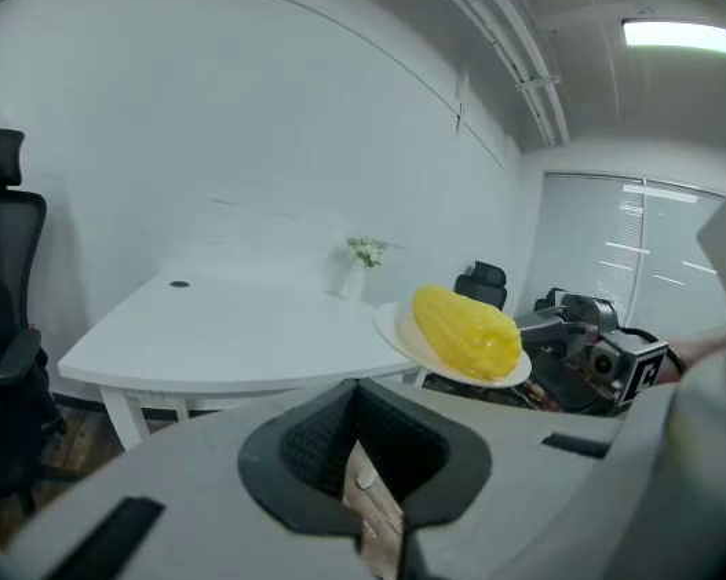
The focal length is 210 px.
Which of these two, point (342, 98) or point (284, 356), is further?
point (342, 98)

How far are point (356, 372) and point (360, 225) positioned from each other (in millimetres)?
822

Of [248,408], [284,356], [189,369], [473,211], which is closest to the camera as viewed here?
[248,408]

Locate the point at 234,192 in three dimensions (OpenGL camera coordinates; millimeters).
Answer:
(-518, 396, -706)

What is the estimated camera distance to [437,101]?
1.100 m

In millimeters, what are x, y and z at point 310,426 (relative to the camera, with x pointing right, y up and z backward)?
(-19, -52, -70)

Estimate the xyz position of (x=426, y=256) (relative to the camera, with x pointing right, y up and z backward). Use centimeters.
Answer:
(44.2, 22.8, -140.9)

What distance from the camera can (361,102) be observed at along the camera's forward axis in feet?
2.804

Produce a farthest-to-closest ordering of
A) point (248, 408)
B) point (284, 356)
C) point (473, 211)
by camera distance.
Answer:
point (473, 211), point (284, 356), point (248, 408)

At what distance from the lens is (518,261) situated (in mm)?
2114

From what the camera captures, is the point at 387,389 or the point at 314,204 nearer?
the point at 387,389

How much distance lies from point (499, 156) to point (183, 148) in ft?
8.209

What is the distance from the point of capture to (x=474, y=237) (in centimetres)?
170.1

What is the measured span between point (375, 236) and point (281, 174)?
0.582 meters

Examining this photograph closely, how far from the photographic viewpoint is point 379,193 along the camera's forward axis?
1072mm

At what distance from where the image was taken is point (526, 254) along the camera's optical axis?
6.712 ft

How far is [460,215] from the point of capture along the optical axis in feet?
4.961

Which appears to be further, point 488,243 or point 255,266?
point 488,243

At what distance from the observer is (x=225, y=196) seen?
0.690m

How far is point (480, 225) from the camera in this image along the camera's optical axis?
1.704 m

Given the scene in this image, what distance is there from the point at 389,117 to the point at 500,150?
1.520 metres

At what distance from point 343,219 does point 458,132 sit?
3.989 ft

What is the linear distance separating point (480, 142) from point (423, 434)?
2.178m
